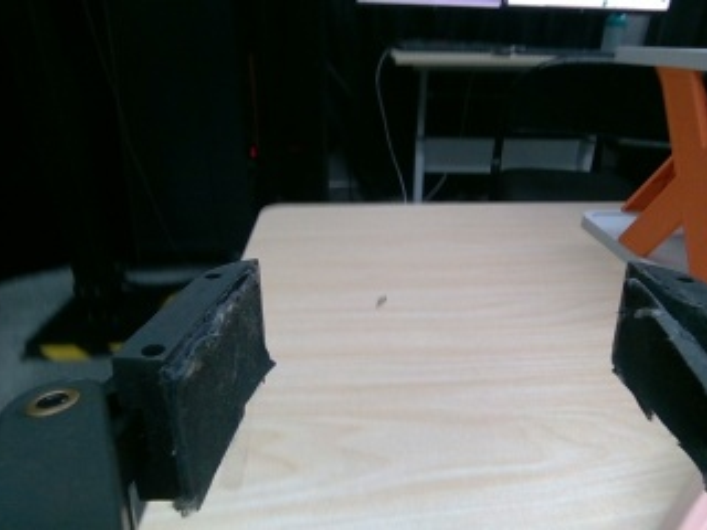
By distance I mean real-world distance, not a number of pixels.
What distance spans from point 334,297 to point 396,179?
2.01 metres

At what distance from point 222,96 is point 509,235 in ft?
3.90

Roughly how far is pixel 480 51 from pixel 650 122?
0.94 metres

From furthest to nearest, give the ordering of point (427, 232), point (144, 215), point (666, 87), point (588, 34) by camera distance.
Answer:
point (588, 34) > point (144, 215) > point (427, 232) > point (666, 87)

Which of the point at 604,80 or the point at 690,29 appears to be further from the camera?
the point at 690,29

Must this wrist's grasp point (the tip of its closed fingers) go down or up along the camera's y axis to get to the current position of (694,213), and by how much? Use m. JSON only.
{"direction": "up", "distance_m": 0.044}

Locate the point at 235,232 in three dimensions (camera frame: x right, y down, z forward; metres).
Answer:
(-0.377, -0.104, 1.593)

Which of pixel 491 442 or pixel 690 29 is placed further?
pixel 690 29

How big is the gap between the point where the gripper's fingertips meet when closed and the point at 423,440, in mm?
144

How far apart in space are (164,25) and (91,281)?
2.390 ft

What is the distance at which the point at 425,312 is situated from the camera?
338mm

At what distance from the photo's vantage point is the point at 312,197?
200.6 centimetres

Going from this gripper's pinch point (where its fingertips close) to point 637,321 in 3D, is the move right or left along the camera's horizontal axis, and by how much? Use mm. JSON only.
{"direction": "right", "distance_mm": 32}

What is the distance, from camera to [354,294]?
365 millimetres

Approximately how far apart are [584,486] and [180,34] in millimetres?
1471

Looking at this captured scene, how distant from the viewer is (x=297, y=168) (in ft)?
6.89

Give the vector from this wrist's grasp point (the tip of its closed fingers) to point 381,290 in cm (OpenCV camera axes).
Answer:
(0.2, 1.2, 25.9)

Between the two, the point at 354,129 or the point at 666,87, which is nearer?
the point at 666,87

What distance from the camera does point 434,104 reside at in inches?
84.96

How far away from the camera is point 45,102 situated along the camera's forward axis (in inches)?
47.87

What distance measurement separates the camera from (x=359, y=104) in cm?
221.9

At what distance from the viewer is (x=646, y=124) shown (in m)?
1.08

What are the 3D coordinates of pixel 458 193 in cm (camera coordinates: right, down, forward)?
(49.8, -33.9, 223.0)

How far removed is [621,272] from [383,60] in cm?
196.1

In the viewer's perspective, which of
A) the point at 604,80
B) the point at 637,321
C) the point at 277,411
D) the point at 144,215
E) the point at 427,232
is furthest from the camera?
the point at 144,215

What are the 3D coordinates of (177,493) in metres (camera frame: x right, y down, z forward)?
(-0.025, 0.033, 0.072)

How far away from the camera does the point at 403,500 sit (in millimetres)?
202
